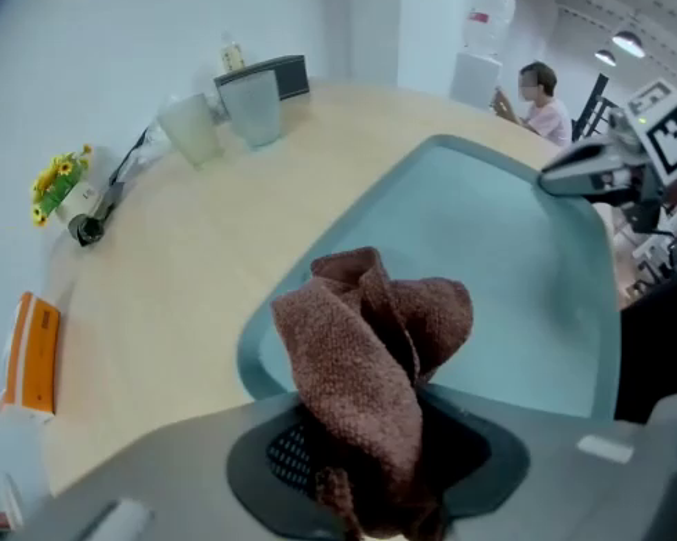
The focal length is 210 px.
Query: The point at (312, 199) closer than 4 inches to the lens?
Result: no
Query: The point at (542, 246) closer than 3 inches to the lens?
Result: no
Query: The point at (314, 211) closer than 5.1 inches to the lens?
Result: no
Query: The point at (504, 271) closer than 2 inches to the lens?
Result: no
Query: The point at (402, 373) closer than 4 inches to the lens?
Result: yes
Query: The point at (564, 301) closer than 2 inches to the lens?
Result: no
